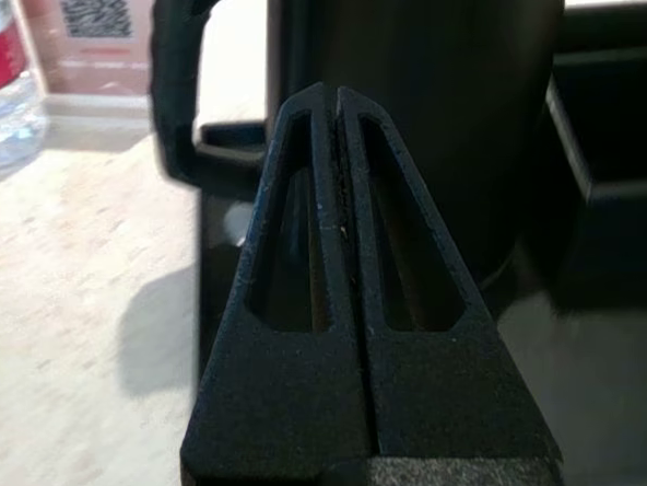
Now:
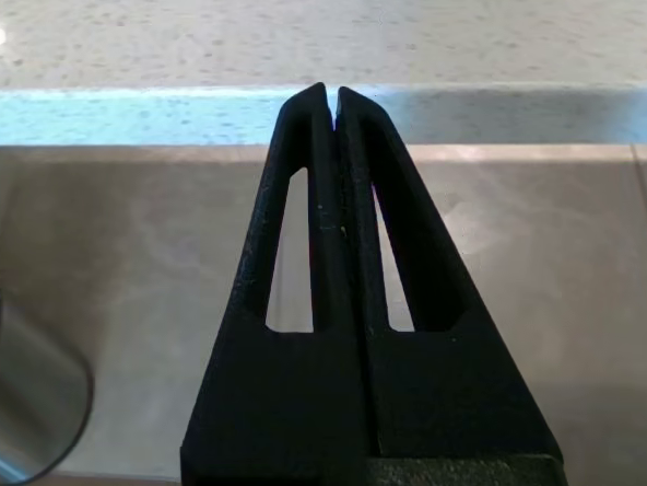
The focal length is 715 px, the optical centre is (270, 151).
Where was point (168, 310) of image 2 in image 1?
out of view
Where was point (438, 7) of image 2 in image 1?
out of view
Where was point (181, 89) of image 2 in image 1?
out of view
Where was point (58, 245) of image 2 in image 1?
out of view
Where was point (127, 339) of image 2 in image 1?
out of view
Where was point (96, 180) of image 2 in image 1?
out of view
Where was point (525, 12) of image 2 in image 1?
out of view
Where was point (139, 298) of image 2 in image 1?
out of view
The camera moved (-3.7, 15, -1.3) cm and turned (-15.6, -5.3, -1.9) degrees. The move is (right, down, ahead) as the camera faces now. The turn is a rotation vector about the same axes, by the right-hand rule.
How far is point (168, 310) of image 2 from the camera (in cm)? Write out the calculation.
Match in image 1: out of view, so can't triangulate
Depth ≈ 112.2 cm
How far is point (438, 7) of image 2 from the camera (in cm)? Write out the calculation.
Match in image 1: out of view, so can't triangulate
Depth ≈ 30.9 cm
